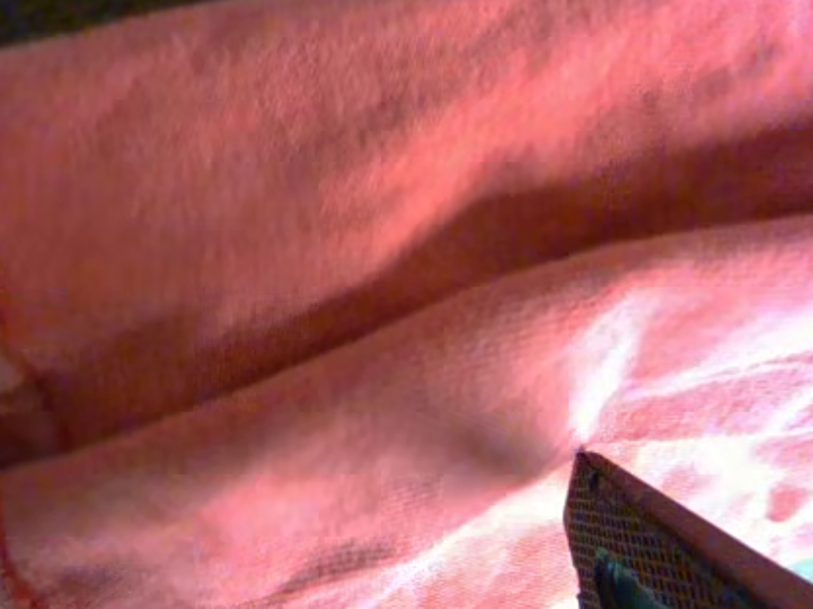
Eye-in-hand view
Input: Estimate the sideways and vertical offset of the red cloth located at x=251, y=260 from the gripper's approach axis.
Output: Move 0.8 centimeters to the left and 3.5 centimeters up.
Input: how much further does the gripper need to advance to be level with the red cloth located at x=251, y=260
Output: Close to 0.6 centimeters.
